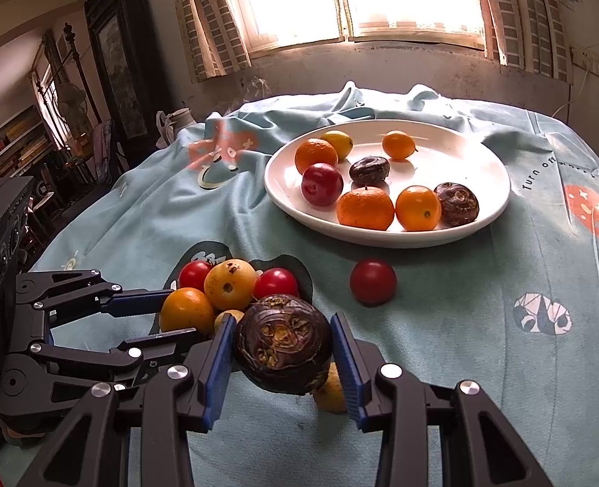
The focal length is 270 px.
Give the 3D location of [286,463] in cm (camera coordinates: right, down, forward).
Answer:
(-0.5, 11.4, 10.7)

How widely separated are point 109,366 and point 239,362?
7.0 cm

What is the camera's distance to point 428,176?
0.268m

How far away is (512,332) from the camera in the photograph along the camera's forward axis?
0.126 m

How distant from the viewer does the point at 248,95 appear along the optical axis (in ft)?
3.573

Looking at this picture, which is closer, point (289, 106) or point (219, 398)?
point (219, 398)

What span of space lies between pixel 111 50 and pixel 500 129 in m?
1.950

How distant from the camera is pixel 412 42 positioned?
738 mm

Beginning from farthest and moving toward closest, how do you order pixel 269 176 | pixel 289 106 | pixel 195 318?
pixel 289 106 → pixel 269 176 → pixel 195 318

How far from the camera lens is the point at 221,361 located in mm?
87

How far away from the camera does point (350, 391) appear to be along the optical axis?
0.078 m

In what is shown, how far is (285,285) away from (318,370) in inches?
3.03

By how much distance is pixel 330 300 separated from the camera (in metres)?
0.180

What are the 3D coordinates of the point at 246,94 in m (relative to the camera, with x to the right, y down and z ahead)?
(-0.237, -0.692, 1.106)

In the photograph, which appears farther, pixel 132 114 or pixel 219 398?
pixel 132 114

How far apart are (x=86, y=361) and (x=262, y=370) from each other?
3.62 inches

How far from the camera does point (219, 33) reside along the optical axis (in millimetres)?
908
